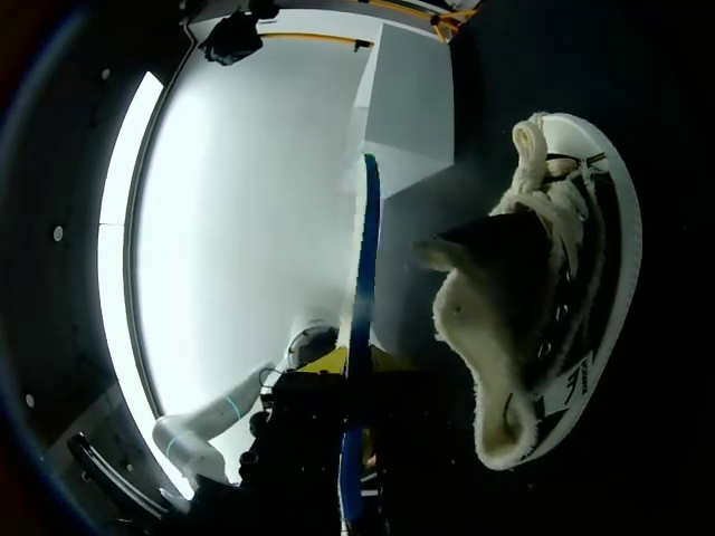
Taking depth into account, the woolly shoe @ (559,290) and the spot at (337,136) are 1.59m apart.
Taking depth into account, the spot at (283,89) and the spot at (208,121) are 0.60m apart.
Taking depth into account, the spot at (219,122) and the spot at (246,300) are 1.30m apart.
